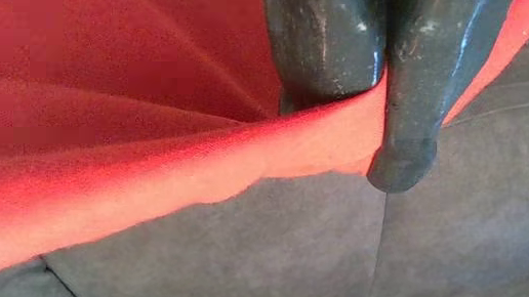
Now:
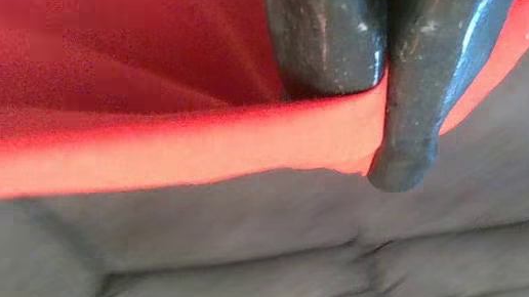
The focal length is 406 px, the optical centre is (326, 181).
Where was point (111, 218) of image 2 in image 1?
out of view
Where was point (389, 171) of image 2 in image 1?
on the gripper
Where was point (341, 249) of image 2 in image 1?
out of view
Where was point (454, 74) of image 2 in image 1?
on the gripper
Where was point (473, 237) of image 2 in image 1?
out of view
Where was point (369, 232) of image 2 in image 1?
out of view
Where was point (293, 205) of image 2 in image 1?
out of view
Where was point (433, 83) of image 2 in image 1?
on the gripper
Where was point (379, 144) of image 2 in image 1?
on the gripper
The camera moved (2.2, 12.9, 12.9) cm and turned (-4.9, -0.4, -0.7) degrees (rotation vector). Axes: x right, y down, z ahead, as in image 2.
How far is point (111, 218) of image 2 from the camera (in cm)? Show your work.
In image 1: out of view, so can't triangulate
Estimated depth ≈ 57.3 cm
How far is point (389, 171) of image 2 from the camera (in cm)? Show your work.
In image 1: it moves with the camera, so can't triangulate
Estimated depth ≈ 9.0 cm
